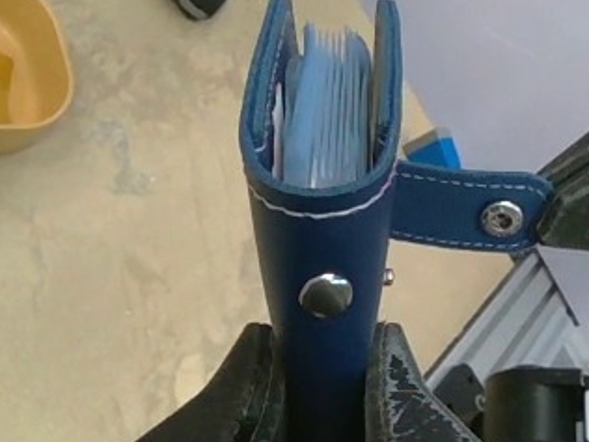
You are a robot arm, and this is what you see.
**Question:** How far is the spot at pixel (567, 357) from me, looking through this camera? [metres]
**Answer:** The camera is 0.798 metres from the spot at pixel (567, 357).

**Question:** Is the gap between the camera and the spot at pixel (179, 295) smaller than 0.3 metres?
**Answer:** nope

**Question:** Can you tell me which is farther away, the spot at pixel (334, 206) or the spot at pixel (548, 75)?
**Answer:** I'd go with the spot at pixel (548, 75).

